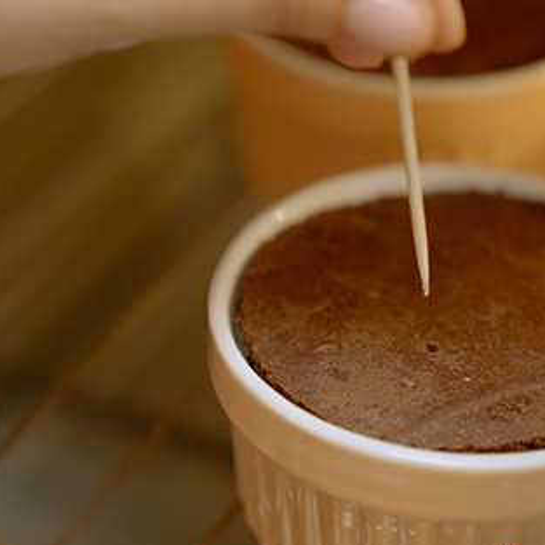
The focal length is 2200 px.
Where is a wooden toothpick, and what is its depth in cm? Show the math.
Pixel: (411, 168)
Opposite edges: (399, 58), (427, 295)
Size in the image = √((427 − 399)² + (295 − 58)²) = 239 px
True size ≈ 4.1 cm
Distance from the camera = focal length × true size ÷ size in the image = 2200 × 4.1 ÷ 239 = 37.7 cm
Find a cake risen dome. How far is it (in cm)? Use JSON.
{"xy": [469, 336], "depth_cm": 39.4}
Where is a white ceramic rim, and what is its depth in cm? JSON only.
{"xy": [507, 181], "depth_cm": 43.3}
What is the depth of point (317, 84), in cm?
45.0
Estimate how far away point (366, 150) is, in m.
0.458
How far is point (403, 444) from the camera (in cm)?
37.0
